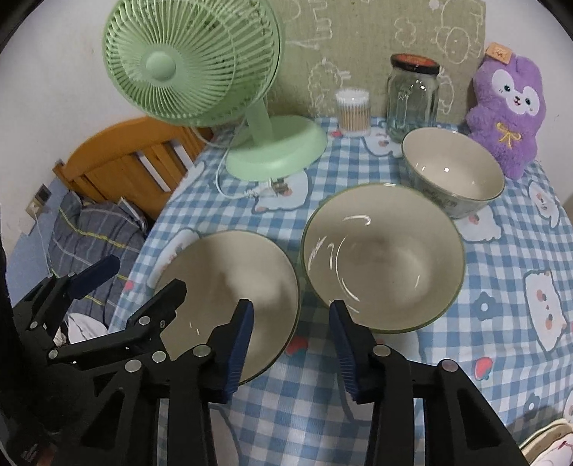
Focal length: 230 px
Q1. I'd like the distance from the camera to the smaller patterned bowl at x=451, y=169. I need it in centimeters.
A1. 22.7 centimeters or so.

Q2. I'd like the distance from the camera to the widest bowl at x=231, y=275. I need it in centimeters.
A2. 20.0 centimeters or so.

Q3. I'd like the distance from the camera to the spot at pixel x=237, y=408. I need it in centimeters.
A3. 16.6 centimeters or so.

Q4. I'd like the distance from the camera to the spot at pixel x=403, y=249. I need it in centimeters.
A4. 19.0 centimeters or so.

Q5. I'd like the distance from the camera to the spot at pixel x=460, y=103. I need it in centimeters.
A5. 28.5 centimeters or so.

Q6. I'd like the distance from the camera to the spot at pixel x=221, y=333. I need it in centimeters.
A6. 8.7 centimeters or so.

